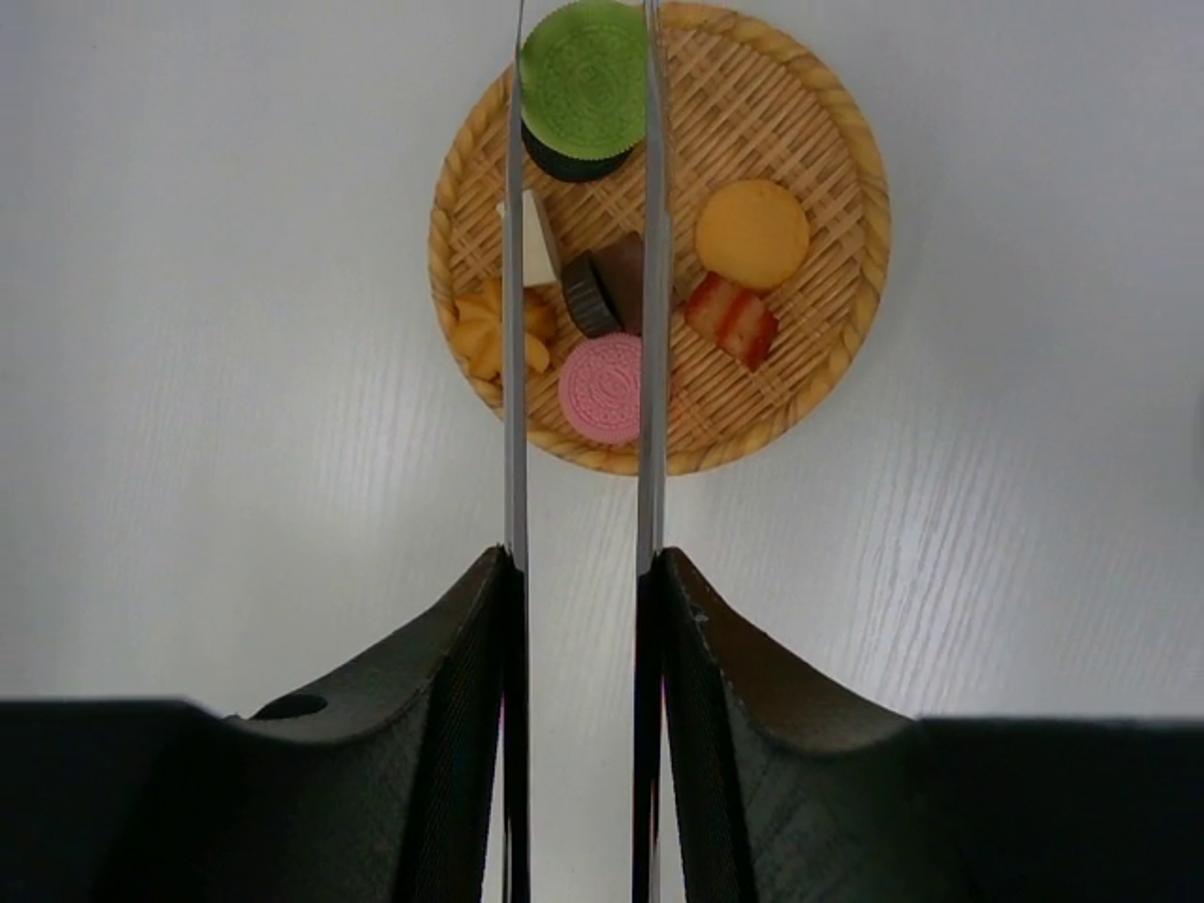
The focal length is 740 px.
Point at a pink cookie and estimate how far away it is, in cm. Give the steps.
Position in the image: (599, 375)
Opposite edges: (600, 339), (600, 441)
Size in pixels = 441 - 339 = 102 px
Actual size ~ 4.0 cm
Depth = focal length * actual size / size in pixels = 740 * 4.0 / 102 = 29.0 cm
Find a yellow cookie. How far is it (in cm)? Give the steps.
Position in the image: (749, 234)
Opposite edges: (703, 207), (804, 257)
Size in pixels = sqrt((804 - 703)**2 + (257 - 207)**2) = 113 px
Actual size ~ 4.2 cm
Depth = focal length * actual size / size in pixels = 740 * 4.2 / 113 = 27.5 cm
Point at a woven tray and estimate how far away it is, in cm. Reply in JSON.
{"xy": [759, 111], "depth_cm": 27.3}
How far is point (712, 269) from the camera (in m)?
0.278
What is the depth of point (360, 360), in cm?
33.2
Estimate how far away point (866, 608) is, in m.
0.297
